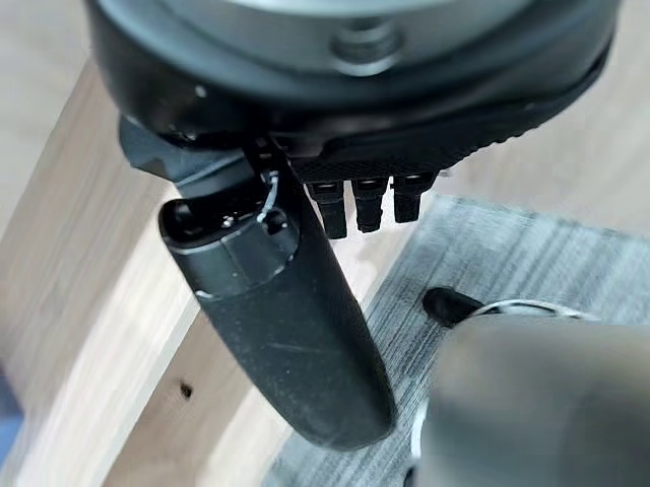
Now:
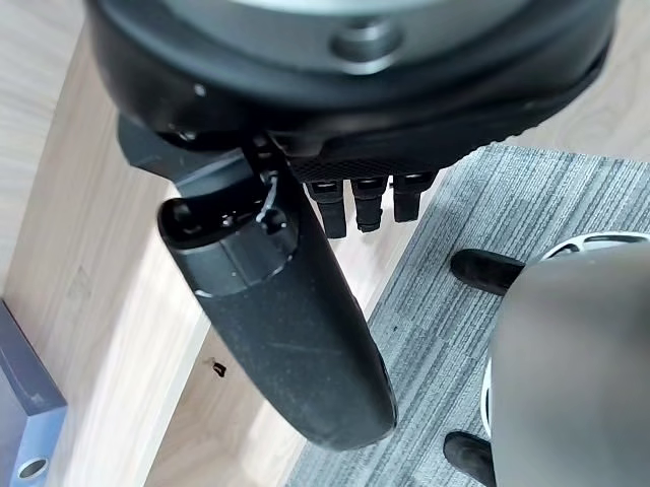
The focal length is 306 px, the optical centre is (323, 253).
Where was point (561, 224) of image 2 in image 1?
[523, 276]
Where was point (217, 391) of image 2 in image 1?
[181, 414]
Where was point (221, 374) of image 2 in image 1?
[187, 397]
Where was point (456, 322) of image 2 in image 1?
[424, 361]
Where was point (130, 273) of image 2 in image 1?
[103, 296]
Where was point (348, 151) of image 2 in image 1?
on the gripper
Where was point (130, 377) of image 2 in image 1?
[89, 397]
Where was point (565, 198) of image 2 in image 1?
[527, 252]
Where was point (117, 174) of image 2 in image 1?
[104, 201]
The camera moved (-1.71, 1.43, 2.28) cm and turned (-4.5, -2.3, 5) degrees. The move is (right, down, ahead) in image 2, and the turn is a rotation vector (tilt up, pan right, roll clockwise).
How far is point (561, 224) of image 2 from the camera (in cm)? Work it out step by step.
In image 1: (523, 276)
Lens distortion: small
With the camera's turn undone = (523, 276) rotated by (4.5, 2.3, -5) degrees = (541, 234)
Shift in x = 541 - 561 = -20 px
Pixels from centre = 541 - 323 = 218 px
Depth = (focal length · move right - pixels from centre · move ahead) / shift = (306 · (-1.71) - 218 · 2.28) / (-20) = (-523.26 - 497.04) / (-20) = -1020.3 / (-20) = 51.0 cm
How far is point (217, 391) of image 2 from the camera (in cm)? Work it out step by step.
In image 1: (181, 414)
Lens distortion: small
With the camera's turn undone = (181, 414) rotated by (4.5, 2.3, -5) degrees = (213, 393)
Shift in x = 213 - 217 = -4 px, too small to triangulate
Depth by eye ≈ 65.0 cm
